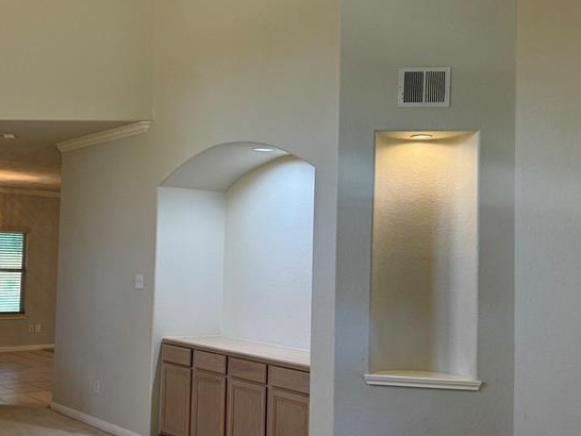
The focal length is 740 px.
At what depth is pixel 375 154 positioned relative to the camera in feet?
14.1

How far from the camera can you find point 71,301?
6.67 meters

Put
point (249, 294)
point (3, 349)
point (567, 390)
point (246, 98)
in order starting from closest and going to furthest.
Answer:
point (567, 390) → point (246, 98) → point (249, 294) → point (3, 349)

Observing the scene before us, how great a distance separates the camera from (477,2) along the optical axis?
4254 millimetres

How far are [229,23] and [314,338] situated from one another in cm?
225

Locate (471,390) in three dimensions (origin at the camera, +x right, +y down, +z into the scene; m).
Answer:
(0.96, 0.93, 4.13)

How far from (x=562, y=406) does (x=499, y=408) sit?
0.32 m

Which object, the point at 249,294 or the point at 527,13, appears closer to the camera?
the point at 527,13

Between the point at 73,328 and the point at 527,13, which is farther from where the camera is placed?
the point at 73,328

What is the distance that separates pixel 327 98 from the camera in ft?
14.3

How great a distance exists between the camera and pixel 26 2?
5.74 m

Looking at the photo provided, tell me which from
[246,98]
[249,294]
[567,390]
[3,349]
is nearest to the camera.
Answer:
[567,390]

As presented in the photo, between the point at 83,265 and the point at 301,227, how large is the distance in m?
2.26

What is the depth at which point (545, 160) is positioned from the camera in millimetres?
4097

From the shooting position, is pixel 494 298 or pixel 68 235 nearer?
pixel 494 298

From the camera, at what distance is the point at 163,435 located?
5624 millimetres

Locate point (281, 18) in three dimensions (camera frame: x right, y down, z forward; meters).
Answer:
(-0.06, -1.26, 4.72)

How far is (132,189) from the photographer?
5.95 metres

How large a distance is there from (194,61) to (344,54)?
1.51 metres

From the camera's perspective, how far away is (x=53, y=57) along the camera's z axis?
18.8ft

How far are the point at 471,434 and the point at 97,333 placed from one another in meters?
3.41

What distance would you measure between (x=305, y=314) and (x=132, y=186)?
5.84 feet

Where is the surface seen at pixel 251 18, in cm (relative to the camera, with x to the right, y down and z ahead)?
(-26, -132, 495)
